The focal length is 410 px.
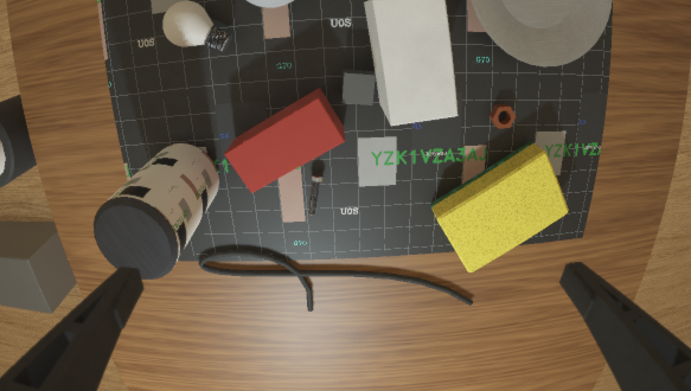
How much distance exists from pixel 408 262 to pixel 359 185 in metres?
0.10

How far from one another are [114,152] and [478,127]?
13.37 inches

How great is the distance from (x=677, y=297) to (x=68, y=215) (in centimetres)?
238.1

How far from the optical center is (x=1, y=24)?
966 millimetres

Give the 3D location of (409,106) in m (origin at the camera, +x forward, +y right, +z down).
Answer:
(0.268, 0.043, -0.059)

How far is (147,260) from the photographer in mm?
256

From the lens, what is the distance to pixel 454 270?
0.41 metres

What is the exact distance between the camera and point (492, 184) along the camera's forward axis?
13.45 inches

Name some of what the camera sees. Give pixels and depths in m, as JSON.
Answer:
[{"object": "can", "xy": [157, 211], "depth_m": 0.245}, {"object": "bolt", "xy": [314, 191], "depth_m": 0.362}, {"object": "cube", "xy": [358, 87], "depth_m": 0.309}, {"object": "block", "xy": [413, 57], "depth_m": 0.255}, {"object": "bulb", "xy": [193, 27], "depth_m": 0.275}]

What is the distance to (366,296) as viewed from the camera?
426 millimetres

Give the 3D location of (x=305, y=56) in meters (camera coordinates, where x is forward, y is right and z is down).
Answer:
(0.320, -0.032, -0.113)

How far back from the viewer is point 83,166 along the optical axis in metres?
0.35

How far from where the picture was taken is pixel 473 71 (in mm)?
329

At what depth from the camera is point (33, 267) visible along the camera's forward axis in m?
1.07

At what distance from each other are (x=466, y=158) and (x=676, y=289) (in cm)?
201.1
